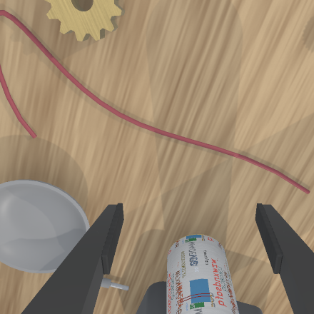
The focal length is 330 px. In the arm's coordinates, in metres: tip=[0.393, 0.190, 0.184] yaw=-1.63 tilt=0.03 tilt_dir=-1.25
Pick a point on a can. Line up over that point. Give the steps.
Can: at (201, 293)
Where the gripper would land: (180, 121)
Error right in the picture: about 0.012 m
Error up in the picture: about -0.100 m
Picture right, in the arm's axes = (cos(yaw), sin(yaw)) = (cos(-1.63), sin(-1.63)) = (-0.059, -0.998)
Picture up, in the arm's axes = (-sin(yaw), cos(yaw)) = (0.998, -0.059)
Move = error right * picture right + error up * picture up = 0.012 * (-0.059, -0.998) + (-0.100) * (0.998, -0.059) = (-0.101, -0.006) m
New position = tip + move = (0.393, 0.190) + (-0.101, -0.006) = (0.292, 0.184) m
Length of the move = sqrt((-0.101)^2 + (-0.006)^2) = 0.101 m
Lined up already (within 0.02 m)? 0.101 >= 0.02, so no
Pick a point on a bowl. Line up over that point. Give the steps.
Bowl: at (29, 225)
Where the gripper would land: (180, 121)
Error right in the picture: about -0.126 m
Error up in the picture: about -0.088 m
Picture right, in the arm's axes = (cos(yaw), sin(yaw)) = (cos(-1.63), sin(-1.63)) = (-0.059, -0.998)
Picture up, in the arm's axes = (-sin(yaw), cos(yaw)) = (0.998, -0.059)
Move = error right * picture right + error up * picture up = -0.126 * (-0.059, -0.998) + (-0.088) * (0.998, -0.059) = (-0.080, 0.131) m
New position = tip + move = (0.393, 0.190) + (-0.080, 0.131) = (0.313, 0.321) m
Length of the move = sqrt((-0.080)^2 + 0.131^2) = 0.153 m
Lined up already (within 0.02 m)? 0.153 >= 0.02, so no
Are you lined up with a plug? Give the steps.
Plug: at (110, 283)
Where the gripper would land: (180, 121)
Error right in the picture: about -0.064 m
Error up in the picture: about -0.152 m
Picture right, in the arm's axes = (cos(yaw), sin(yaw)) = (cos(-1.63), sin(-1.63)) = (-0.059, -0.998)
Picture up, in the arm's axes = (-sin(yaw), cos(yaw)) = (0.998, -0.059)
Move = error right * picture right + error up * picture up = -0.064 * (-0.059, -0.998) + (-0.152) * (0.998, -0.059) = (-0.148, 0.073) m
New position = tip + move = (0.393, 0.190) + (-0.148, 0.073) = (0.245, 0.263) m
Length of the move = sqrt((-0.148)^2 + 0.073^2) = 0.165 m
Lined up (within 0.02 m)? 0.165 >= 0.02, so no
